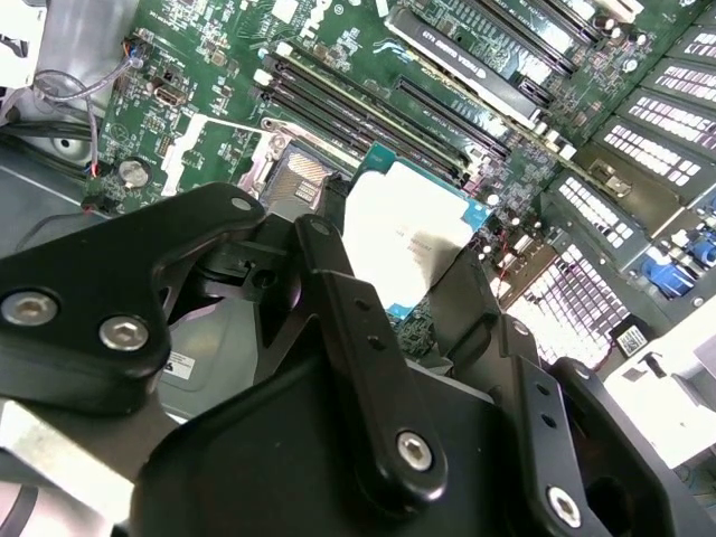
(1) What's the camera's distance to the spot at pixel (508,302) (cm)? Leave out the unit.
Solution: 32.3
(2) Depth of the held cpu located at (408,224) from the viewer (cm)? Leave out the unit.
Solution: 14.4
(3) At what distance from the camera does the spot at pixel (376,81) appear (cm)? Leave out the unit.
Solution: 27.8
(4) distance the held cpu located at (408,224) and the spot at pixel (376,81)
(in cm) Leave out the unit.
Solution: 16.9
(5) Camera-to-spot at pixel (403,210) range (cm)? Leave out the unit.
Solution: 14.3
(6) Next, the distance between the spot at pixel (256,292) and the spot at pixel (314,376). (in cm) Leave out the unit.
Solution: 4.0
